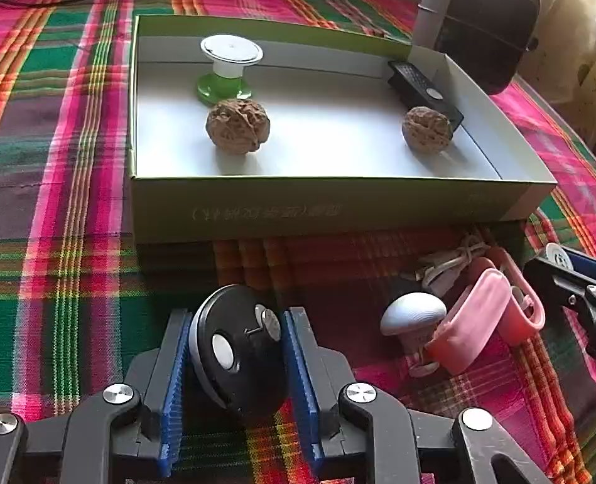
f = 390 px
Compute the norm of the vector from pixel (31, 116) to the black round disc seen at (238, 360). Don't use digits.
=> one hundred seventy-three millimetres
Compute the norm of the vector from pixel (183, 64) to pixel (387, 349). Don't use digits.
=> two hundred four millimetres
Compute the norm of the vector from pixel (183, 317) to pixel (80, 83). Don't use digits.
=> one hundred seventy millimetres
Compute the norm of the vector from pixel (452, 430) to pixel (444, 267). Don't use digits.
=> ninety-eight millimetres
